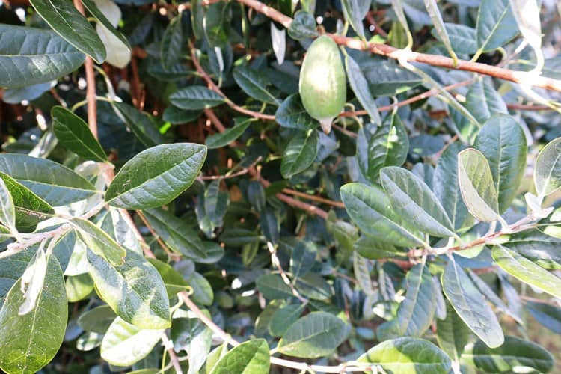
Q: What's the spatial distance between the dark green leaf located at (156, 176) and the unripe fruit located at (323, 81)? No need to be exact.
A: 4 inches
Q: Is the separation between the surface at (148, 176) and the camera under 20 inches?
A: Yes
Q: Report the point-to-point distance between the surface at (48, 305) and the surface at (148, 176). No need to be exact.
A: 3 inches
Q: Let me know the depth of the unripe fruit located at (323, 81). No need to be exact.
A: 11 inches
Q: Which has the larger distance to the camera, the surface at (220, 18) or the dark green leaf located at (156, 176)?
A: The surface at (220, 18)
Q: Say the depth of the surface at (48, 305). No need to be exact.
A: 9 inches
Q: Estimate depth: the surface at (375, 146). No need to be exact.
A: 13 inches
